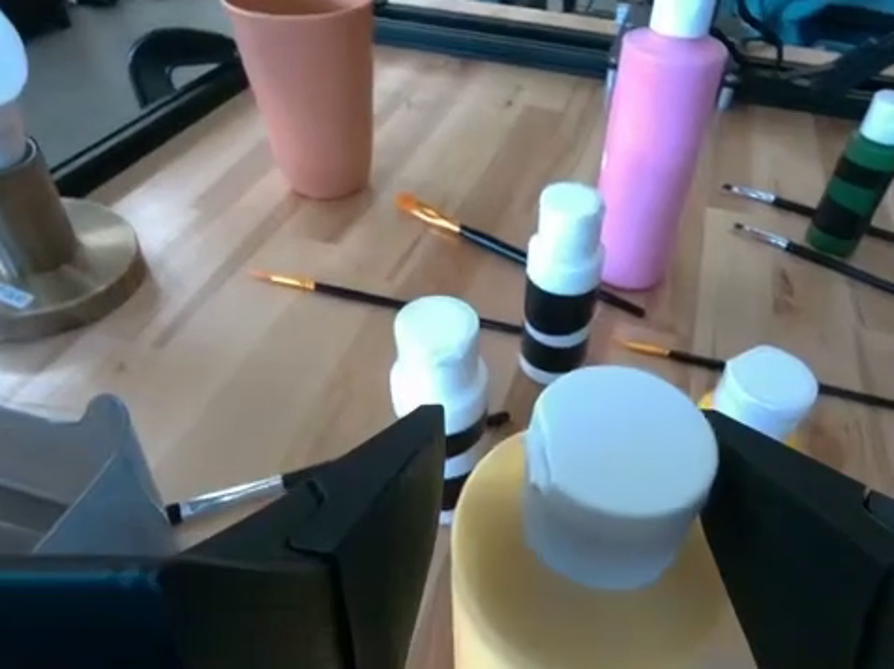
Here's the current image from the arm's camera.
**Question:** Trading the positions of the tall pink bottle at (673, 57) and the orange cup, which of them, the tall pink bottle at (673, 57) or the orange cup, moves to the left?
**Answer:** The tall pink bottle.

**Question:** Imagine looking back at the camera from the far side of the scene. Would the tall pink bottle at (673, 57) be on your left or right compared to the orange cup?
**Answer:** Left.

